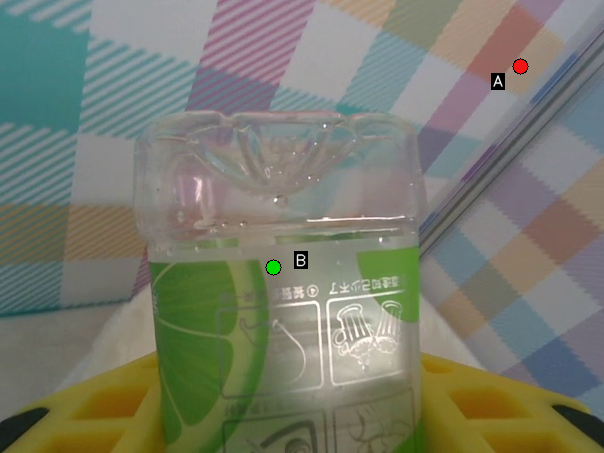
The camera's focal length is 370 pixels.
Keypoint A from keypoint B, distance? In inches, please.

~25.4 inches

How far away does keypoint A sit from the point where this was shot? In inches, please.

~21.5 inches

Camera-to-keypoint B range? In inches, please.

~2.2 inches

